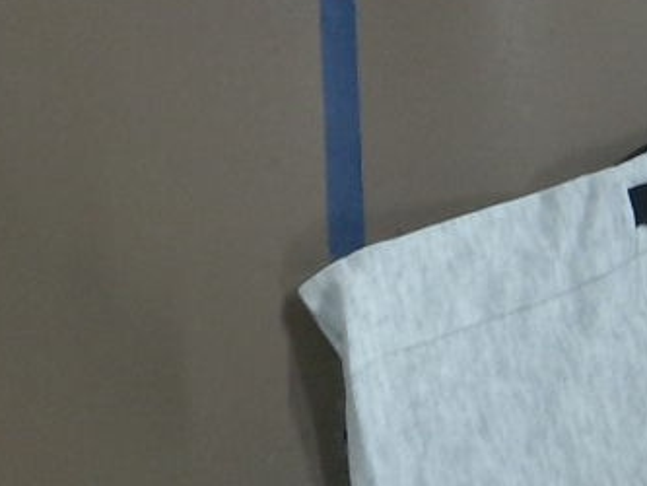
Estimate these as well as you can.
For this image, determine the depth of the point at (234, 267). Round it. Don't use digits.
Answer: twenty-three centimetres
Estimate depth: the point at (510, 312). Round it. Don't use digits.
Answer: twenty-five centimetres
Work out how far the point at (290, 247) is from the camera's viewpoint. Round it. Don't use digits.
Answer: twenty-three centimetres
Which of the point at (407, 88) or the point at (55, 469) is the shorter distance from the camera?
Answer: the point at (55, 469)
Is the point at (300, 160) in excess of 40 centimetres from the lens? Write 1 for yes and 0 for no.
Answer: 0
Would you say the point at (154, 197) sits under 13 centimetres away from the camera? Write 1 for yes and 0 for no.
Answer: 0
